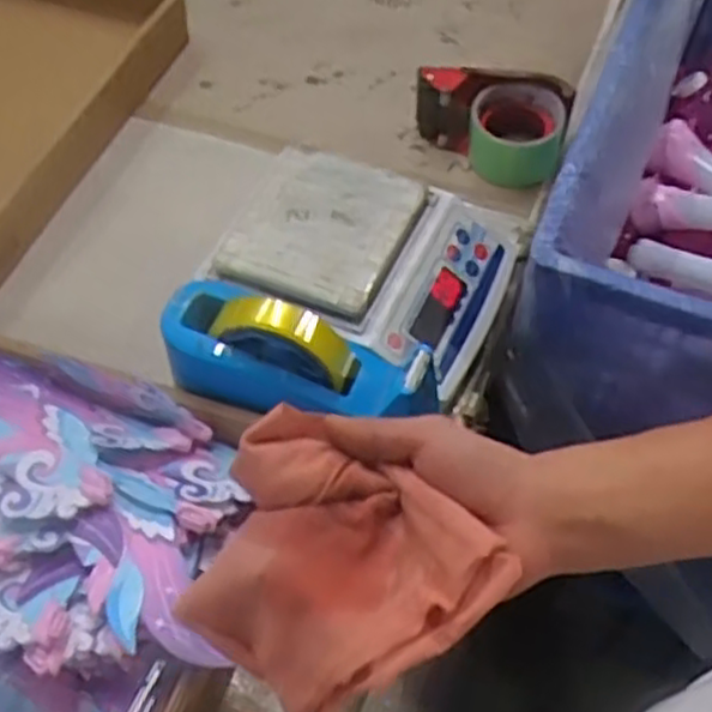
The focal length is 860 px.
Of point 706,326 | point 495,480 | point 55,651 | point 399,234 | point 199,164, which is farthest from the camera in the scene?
point 199,164

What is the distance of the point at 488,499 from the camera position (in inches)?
15.44

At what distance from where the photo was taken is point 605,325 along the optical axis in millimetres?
654

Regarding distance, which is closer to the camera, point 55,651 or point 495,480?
point 495,480

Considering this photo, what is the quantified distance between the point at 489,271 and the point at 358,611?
16.17 inches

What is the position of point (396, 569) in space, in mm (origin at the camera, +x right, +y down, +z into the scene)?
(19, 100, 398)

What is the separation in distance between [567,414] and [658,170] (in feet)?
0.990

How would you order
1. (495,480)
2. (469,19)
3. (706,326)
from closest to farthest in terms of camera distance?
(495,480)
(706,326)
(469,19)

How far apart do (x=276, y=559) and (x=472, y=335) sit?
360 millimetres

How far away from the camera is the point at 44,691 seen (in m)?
0.519

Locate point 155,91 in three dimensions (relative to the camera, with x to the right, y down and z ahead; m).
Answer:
(-0.202, -0.267, 0.886)

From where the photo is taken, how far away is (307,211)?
2.292 feet

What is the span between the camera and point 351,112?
0.890 meters

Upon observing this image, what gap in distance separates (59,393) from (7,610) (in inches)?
6.66

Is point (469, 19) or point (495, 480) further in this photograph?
point (469, 19)

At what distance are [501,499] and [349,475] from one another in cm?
7.2

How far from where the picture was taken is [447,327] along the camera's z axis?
26.96 inches

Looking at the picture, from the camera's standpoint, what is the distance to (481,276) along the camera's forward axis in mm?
716

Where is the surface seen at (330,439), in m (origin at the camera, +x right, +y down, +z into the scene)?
(-0.012, 0.041, 0.419)

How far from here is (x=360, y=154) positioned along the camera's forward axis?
2.870 feet

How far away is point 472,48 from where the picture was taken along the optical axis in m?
0.928

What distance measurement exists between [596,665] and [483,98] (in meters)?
0.798

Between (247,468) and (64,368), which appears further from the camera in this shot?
(64,368)
